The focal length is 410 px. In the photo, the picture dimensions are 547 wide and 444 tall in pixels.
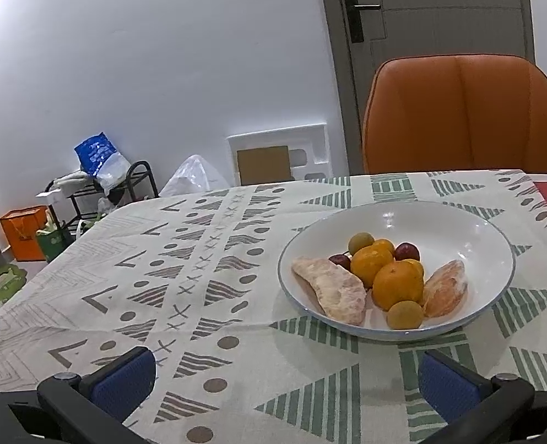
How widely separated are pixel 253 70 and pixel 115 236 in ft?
4.465

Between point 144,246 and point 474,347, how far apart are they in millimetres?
425

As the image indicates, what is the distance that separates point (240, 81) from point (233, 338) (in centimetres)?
163.7

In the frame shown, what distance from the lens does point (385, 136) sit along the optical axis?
745 mm

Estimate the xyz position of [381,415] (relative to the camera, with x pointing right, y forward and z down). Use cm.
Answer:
(7.0, 24.0, 12.5)

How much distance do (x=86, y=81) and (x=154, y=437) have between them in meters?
2.128

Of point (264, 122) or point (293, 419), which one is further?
point (264, 122)

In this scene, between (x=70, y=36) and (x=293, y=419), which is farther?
(x=70, y=36)

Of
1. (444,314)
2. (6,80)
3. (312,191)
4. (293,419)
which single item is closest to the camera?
(293,419)

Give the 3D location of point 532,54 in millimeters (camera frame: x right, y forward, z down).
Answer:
(1107, 1416, -754)

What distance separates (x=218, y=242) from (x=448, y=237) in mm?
265

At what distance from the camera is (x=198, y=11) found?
168.1cm

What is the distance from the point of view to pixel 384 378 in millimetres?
267

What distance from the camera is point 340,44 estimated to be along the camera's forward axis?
5.325ft

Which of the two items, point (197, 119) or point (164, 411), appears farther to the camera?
point (197, 119)

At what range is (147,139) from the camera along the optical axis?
2.020 meters

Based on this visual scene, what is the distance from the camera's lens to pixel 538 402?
0.235 ft

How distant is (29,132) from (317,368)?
8.193 ft

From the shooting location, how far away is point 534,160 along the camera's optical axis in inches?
28.46

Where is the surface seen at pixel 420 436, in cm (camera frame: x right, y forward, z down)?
(9.1, 21.7, 13.2)

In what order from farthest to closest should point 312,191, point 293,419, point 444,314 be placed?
point 312,191 > point 444,314 > point 293,419

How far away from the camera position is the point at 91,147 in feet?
6.308

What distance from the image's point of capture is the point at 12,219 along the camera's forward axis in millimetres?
2290
